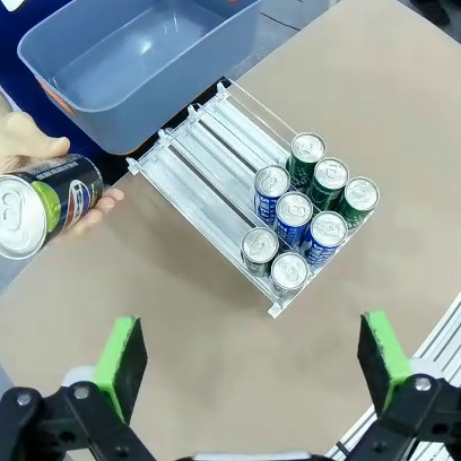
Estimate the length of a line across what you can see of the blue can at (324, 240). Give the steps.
Real span ≈ 4.6 cm
Edge pixels: (309, 227), (335, 249)
Span in the image = √((335 - 309)² + (249 - 227)²) = 34 px
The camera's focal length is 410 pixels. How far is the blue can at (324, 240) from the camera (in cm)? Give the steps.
Depth = focal length × real span / span in the image = 410 × 4.6 / 34 = 55.5 cm
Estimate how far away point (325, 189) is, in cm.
57.6
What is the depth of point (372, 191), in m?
0.57
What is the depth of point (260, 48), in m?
2.03
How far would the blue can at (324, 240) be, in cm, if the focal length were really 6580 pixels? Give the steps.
Depth = focal length × real span / span in the image = 6580 × 4.6 / 34 = 890.2 cm
